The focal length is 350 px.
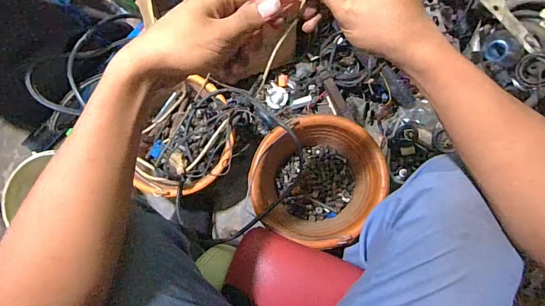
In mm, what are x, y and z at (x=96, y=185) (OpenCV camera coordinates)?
(-149, 27, 294)

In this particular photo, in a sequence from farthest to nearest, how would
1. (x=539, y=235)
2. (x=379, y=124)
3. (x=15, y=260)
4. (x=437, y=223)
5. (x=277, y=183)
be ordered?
1. (x=379, y=124)
2. (x=277, y=183)
3. (x=437, y=223)
4. (x=539, y=235)
5. (x=15, y=260)

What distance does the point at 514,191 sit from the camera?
29.5cm

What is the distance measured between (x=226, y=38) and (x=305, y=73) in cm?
55.0

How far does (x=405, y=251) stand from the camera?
0.406 m

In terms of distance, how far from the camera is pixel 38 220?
0.894ft

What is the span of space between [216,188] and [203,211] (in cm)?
6.7

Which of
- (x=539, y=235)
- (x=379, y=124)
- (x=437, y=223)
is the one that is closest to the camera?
(x=539, y=235)

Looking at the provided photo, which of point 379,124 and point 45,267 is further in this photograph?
point 379,124

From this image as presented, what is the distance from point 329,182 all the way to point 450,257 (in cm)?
39.7

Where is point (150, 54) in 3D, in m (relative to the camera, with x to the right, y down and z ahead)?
(-0.103, -0.083, 0.292)

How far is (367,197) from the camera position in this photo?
2.274 ft

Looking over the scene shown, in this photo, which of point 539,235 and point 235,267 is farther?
point 235,267

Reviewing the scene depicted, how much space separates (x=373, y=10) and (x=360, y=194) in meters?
0.486

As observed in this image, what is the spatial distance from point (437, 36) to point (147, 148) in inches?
25.94

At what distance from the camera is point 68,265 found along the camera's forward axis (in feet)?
0.912

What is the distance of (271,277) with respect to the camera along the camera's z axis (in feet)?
1.945

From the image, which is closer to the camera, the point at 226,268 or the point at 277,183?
the point at 226,268

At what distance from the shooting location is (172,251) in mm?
402

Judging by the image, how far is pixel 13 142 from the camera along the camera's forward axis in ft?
2.933

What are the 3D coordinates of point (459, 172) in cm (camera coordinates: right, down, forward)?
(18.9, 2.0, 35.3)

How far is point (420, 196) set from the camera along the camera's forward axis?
1.275 ft

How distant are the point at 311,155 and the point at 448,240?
0.437m
